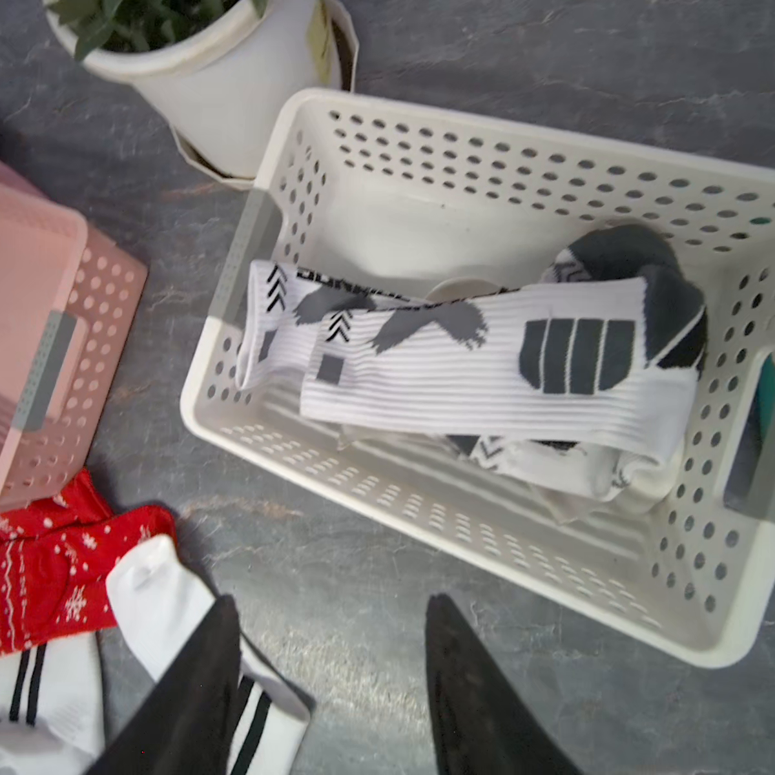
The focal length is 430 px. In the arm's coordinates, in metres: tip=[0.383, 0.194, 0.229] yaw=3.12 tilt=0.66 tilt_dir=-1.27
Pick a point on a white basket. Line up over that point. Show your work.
White basket: at (400, 197)
Where the gripper would land: (393, 526)
Offset right in the picture ~ 0.002 m
Offset up in the picture ~ 0.208 m
Picture right, in the arm's axes = (cos(yaw), sin(yaw)) = (cos(3.12), sin(3.12)) = (-1.000, 0.022)
Picture up, in the arm's axes = (-sin(yaw), cos(yaw)) = (-0.022, -1.000)
Move = offset right * picture right + offset up * picture up = 0.002 * (-1.000, 0.022) + 0.208 * (-0.022, -1.000) = (-0.007, -0.208) m
Goal = tip + move = (0.383, 0.194) + (-0.007, -0.208) = (0.376, -0.014) m
Distance to move = sqrt((-0.007)**2 + (-0.208)**2) = 0.208 m
Lined up before moving (within 0.02 m)? 0.208 >= 0.02, so no
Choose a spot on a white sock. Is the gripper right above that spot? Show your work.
White sock: at (159, 599)
Where the gripper would land: (393, 526)
Offset right in the picture ~ -0.178 m
Offset up in the picture ~ -0.066 m
Picture right, in the arm's axes = (cos(yaw), sin(yaw)) = (cos(3.12), sin(3.12)) = (-1.000, 0.022)
Picture up, in the arm's axes = (-sin(yaw), cos(yaw)) = (-0.022, -1.000)
Move = offset right * picture right + offset up * picture up = -0.178 * (-1.000, 0.022) + (-0.066) * (-0.022, -1.000) = (0.179, 0.062) m
Goal = tip + move = (0.383, 0.194) + (0.179, 0.062) = (0.562, 0.256) m
Distance to move = sqrt(0.179**2 + 0.062**2) = 0.189 m
Lined up (within 0.02 m)? 0.189 >= 0.02, so no
